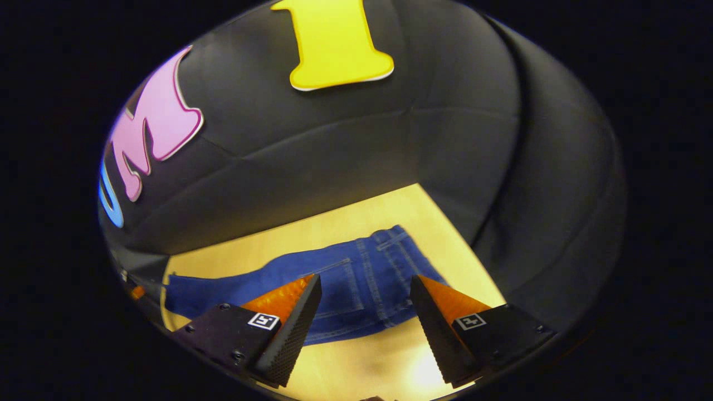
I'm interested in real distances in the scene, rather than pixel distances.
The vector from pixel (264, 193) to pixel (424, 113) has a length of 319 millimeters.
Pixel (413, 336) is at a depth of 163 millimeters.
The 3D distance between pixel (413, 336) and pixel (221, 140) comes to 405 millimeters.
